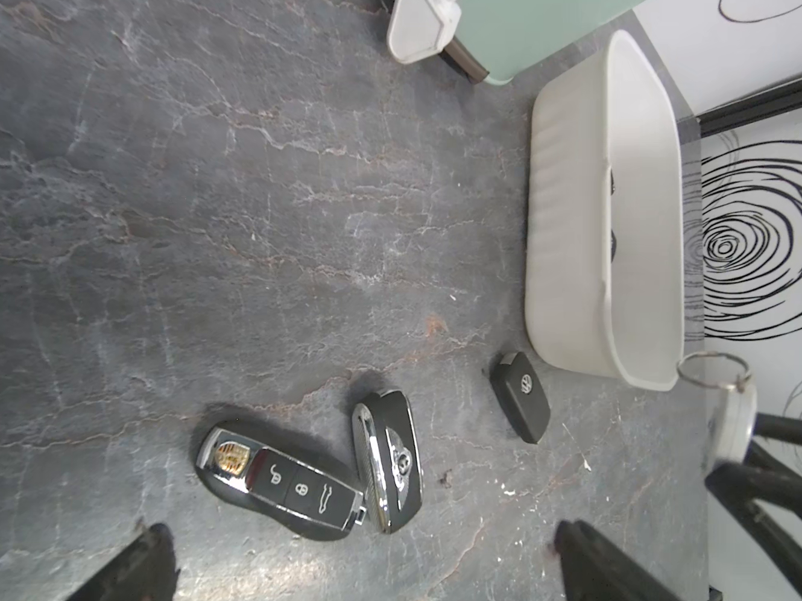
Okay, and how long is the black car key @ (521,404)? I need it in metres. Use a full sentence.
Measured along its longest side, the black car key @ (521,404) is about 0.066 meters.
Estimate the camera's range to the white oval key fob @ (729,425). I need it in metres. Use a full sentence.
The white oval key fob @ (729,425) sits 0.174 meters from the camera.
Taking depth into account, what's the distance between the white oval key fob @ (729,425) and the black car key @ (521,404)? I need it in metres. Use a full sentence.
The real-world distance between the white oval key fob @ (729,425) and the black car key @ (521,404) is approximately 0.116 meters.
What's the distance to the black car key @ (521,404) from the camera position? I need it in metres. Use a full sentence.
The range from the camera to the black car key @ (521,404) is 0.277 meters.
